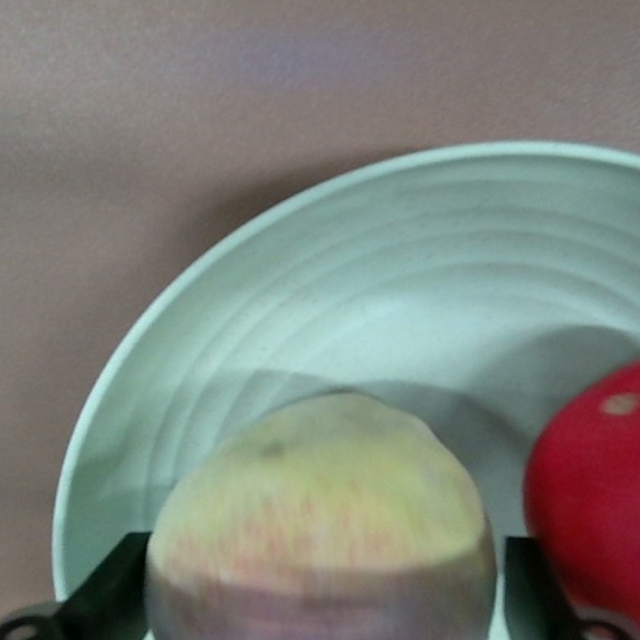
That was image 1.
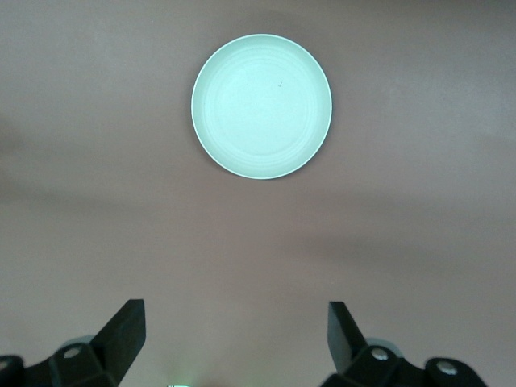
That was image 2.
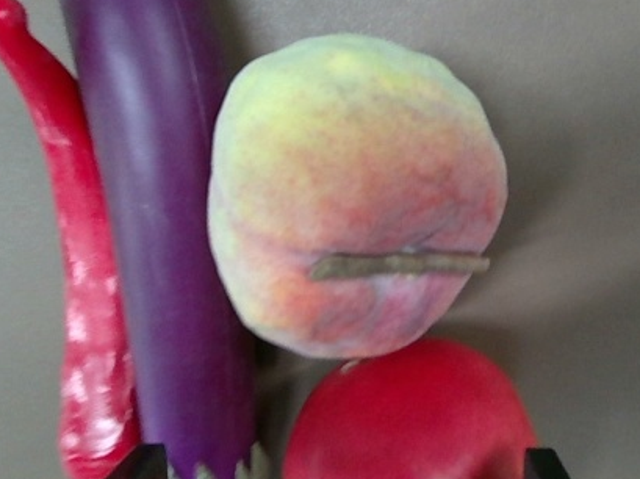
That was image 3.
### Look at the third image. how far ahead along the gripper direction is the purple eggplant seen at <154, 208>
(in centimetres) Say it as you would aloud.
one centimetre

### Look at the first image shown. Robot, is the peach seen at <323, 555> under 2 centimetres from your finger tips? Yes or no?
no

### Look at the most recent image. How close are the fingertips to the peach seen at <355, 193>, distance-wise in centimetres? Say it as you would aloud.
eight centimetres

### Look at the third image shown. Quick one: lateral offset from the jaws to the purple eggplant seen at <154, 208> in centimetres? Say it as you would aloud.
left five centimetres

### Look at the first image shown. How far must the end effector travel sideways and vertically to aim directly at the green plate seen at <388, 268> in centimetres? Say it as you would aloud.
right one centimetre / up eight centimetres

